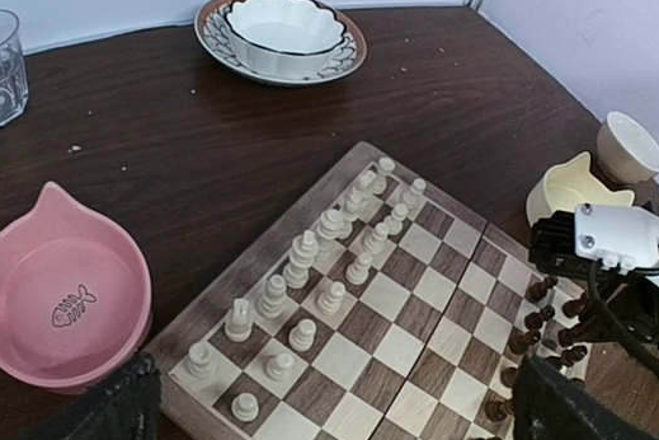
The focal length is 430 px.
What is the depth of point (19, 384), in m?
0.204
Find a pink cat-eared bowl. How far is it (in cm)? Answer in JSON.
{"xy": [61, 280], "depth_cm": 25.3}
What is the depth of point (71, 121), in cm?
36.2
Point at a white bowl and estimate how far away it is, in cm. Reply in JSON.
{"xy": [285, 36], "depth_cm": 50.9}
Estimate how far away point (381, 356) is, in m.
0.267
